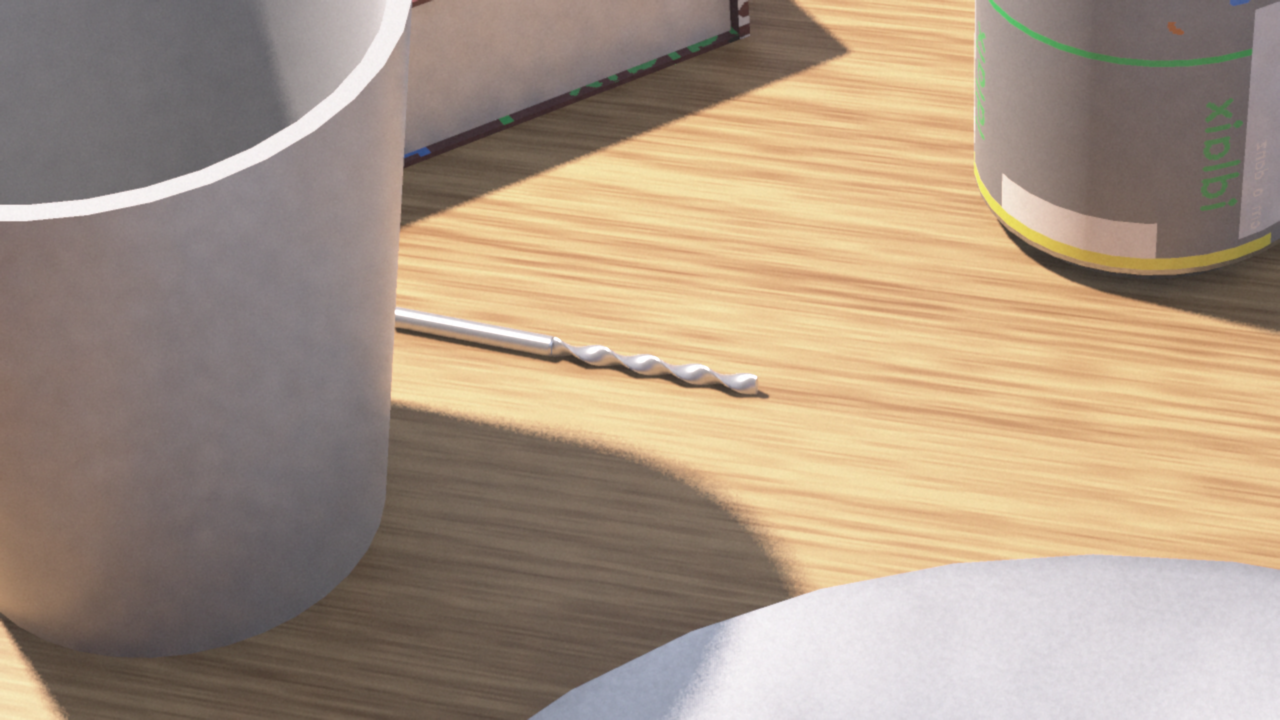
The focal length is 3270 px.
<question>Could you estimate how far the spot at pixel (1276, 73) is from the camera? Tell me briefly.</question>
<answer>Close to 46.2 cm.</answer>
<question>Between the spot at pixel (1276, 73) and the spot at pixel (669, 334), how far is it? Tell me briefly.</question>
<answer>9.6 cm</answer>
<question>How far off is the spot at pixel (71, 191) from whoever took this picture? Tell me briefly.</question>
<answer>The spot at pixel (71, 191) sits about 46.1 cm away.</answer>
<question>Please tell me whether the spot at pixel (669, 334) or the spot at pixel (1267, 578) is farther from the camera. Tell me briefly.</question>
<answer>I think the spot at pixel (669, 334).</answer>
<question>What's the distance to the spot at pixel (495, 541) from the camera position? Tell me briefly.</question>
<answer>Approximately 45.2 cm.</answer>
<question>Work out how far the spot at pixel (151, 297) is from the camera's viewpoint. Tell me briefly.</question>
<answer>Approximately 38.7 cm.</answer>
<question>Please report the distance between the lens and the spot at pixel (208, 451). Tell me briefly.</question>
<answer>41.0 cm.</answer>
